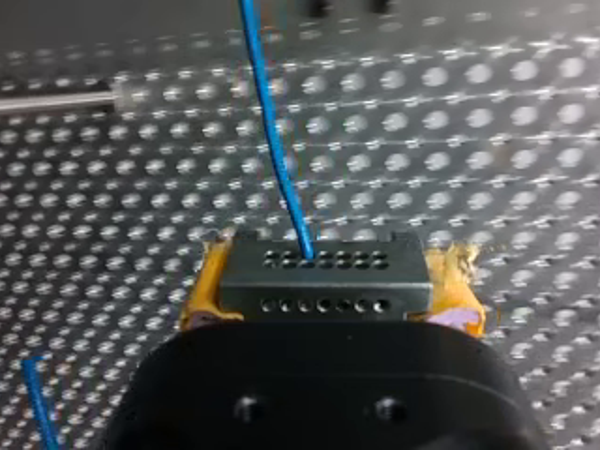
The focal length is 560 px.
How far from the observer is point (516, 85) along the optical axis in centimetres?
25.6

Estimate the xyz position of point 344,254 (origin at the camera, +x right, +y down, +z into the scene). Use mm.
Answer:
(10, 6, 122)

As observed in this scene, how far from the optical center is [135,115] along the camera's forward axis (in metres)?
0.324

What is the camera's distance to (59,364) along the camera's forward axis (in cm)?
40.1

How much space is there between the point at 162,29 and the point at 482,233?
0.653 ft

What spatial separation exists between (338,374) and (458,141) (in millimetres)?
217

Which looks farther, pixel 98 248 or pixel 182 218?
pixel 98 248

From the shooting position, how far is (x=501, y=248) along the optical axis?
0.279 meters

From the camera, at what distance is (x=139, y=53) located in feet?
1.024

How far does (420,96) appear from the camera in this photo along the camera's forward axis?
0.271 m

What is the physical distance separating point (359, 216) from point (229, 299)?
0.189m

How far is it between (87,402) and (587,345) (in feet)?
1.070

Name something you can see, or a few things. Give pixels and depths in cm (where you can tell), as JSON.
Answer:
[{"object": "dark connector", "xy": [317, 265], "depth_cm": 11.9}, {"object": "blue cable", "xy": [270, 120]}]

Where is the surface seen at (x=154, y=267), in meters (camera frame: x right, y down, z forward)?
(-0.089, 0.026, 0.350)

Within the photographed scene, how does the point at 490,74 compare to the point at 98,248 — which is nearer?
the point at 490,74

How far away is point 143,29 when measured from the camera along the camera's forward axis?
0.307 m

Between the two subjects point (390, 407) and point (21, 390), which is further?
point (21, 390)

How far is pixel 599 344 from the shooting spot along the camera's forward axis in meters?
0.277
